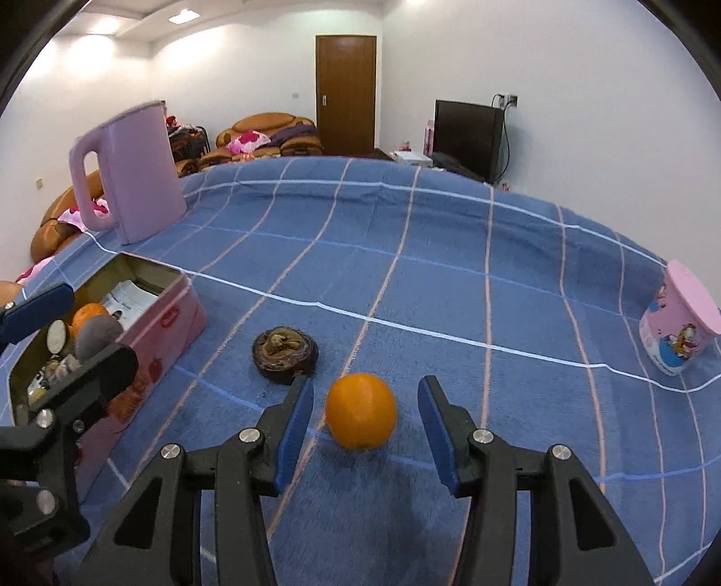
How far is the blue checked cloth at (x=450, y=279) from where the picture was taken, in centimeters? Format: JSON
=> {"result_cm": 23.8}
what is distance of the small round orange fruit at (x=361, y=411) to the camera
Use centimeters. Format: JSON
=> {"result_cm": 12.0}
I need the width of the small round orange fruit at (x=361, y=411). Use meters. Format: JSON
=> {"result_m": 0.036}
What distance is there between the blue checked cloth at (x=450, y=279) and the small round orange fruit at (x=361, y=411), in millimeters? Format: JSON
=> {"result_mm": 160}
